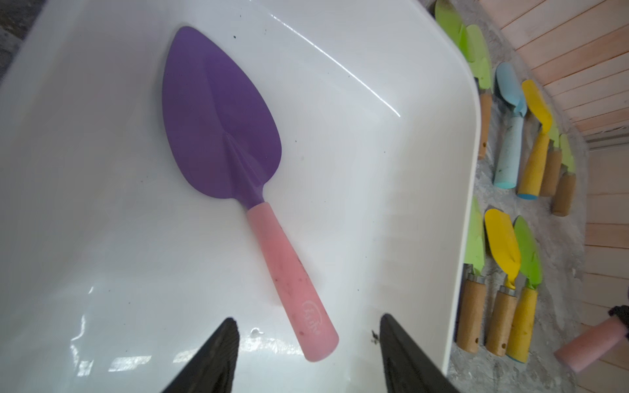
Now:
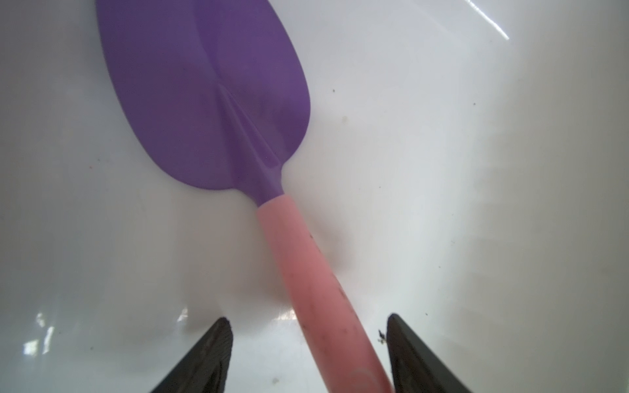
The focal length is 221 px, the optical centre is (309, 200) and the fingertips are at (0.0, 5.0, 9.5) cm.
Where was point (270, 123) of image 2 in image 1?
[255, 158]
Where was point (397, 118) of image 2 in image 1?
[335, 158]
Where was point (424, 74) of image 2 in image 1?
[351, 132]
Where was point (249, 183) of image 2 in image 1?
[242, 194]
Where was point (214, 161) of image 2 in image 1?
[221, 180]
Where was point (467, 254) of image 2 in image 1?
[382, 247]
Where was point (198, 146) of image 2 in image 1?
[211, 171]
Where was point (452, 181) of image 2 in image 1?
[371, 199]
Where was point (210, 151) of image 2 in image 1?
[218, 174]
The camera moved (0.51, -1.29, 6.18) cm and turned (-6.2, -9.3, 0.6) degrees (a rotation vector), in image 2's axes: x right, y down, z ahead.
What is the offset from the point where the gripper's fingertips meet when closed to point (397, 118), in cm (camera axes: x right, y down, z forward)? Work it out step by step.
In image 1: (335, 158)
Lens distortion: small
With the camera's turn undone = (335, 158) rotated by (6.2, 9.3, -0.6) degrees = (373, 130)
Parallax in x = 373 - 397 = -24 px
Pixels from centre = 373 - 309 = 64 px
Depth = (focal length * move right - pixels from centre * move ahead) / parallax = (221 * 0.51 - 64 * 6.18) / (-24) = (112.71 - 395.52) / (-24) = -282.81 / (-24) = 11.8 cm
Right of the camera ~ 4.7 cm
Down from the camera ~ -4.1 cm
From the fingertips = (right, down, depth) - fingertips = (4.7, -4.1, 11.8) - (0.0, 5.0, 9.5) = (4.7, -9.1, 2.3) cm
Between the fingers? no
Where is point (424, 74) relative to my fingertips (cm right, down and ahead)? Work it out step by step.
In image 1: (351, 132)
Lens distortion: small
With the camera's turn undone = (351, 132) rotated by (6.2, 9.3, -0.6) degrees = (391, 100)
Parallax in x = 391 - 424 = -33 px
Pixels from centre = 391 - 309 = 82 px
Depth = (focal length * move right - pixels from centre * move ahead) / parallax = (221 * 0.51 - 82 * 6.18) / (-33) = (112.71 - 506.76) / (-33) = -394.05 / (-33) = 11.9 cm
Right of the camera ~ 6.2 cm
Down from the camera ~ -6.4 cm
From the fingertips = (right, down, depth) - fingertips = (6.2, -6.4, 11.9) - (0.0, 5.0, 9.5) = (6.2, -11.4, 2.4) cm
Between the fingers? no
